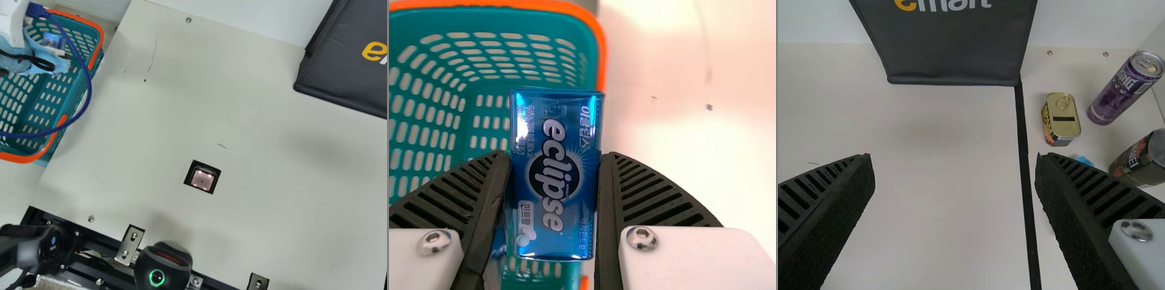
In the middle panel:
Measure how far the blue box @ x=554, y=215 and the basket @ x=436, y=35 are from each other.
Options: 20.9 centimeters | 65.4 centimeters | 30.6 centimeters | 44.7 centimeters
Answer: 30.6 centimeters
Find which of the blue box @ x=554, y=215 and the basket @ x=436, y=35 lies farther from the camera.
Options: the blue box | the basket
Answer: the basket
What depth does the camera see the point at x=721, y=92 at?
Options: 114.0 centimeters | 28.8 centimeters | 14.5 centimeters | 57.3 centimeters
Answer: 28.8 centimeters
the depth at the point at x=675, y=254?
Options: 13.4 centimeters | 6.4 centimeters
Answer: 6.4 centimeters
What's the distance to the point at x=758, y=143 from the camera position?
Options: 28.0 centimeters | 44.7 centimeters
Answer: 28.0 centimeters
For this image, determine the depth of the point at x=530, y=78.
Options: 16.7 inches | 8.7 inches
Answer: 16.7 inches
